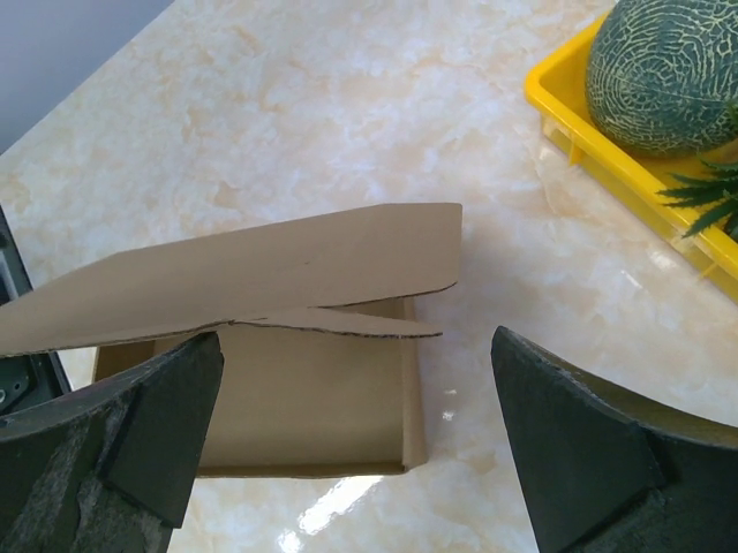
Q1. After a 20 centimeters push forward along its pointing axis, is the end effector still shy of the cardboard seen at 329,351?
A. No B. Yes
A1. A. No

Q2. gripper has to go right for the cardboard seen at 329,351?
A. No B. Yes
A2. A. No

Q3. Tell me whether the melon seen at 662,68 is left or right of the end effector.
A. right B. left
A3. A. right

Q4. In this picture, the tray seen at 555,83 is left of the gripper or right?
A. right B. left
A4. A. right

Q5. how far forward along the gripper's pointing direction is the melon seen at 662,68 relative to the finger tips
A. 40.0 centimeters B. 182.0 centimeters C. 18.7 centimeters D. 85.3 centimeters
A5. C. 18.7 centimeters

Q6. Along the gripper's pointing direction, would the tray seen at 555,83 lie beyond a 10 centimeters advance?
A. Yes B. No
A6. A. Yes

